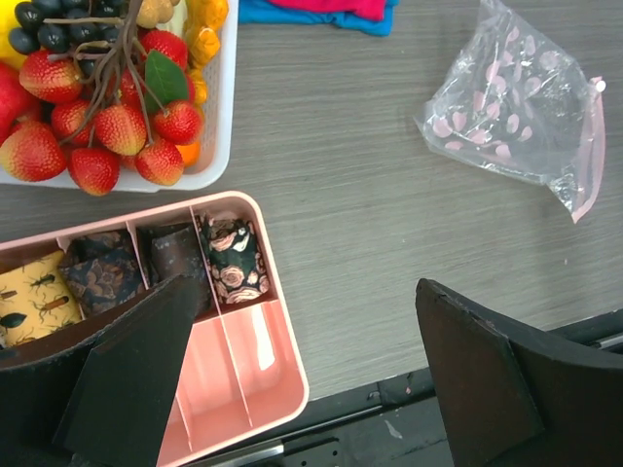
depth of the spot at (188, 112)
A rough figure will do. Answer: 31 cm
depth of the spot at (154, 107)
A rough figure will do. Answer: 30 cm
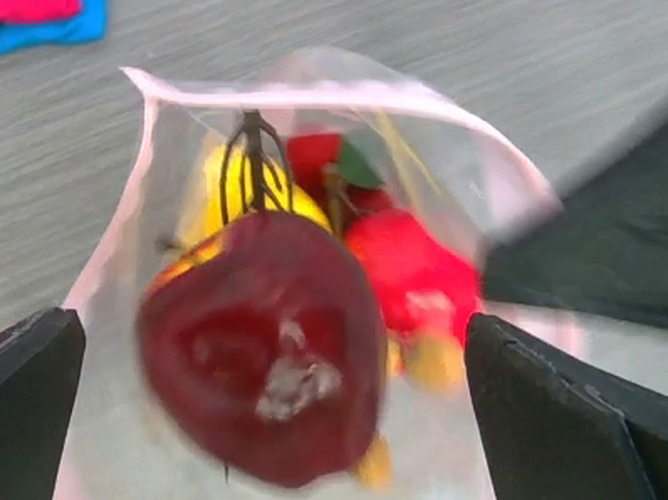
depth of the spot at (618, 249)
A rough figure will do. Answer: 15 cm
depth of the spot at (662, 235)
A rough figure will do. Answer: 15 cm
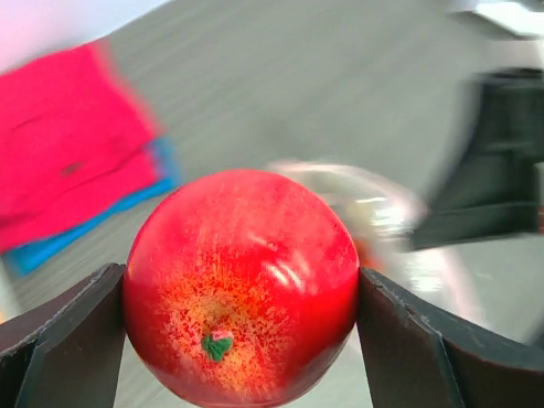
depth of the spot at (519, 131)
A rough figure will do. Answer: 27 cm
depth of the spot at (532, 15)
A rough figure will do. Answer: 25 cm
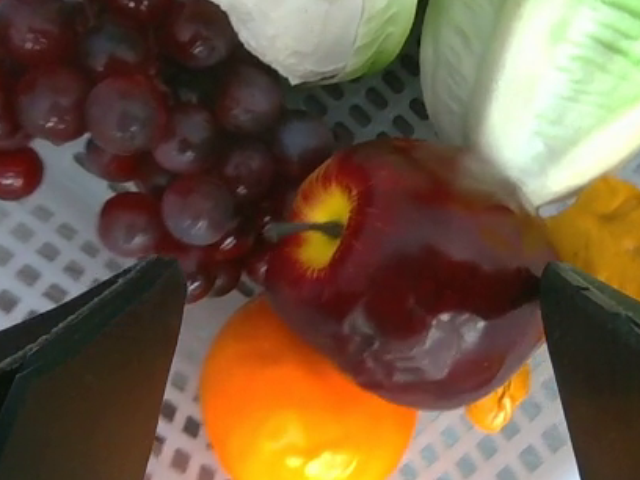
depth of the spot at (243, 3)
A rough figure will do. Answer: 15 cm
depth of the spot at (523, 121)
A rough figure will do. Answer: 17 cm
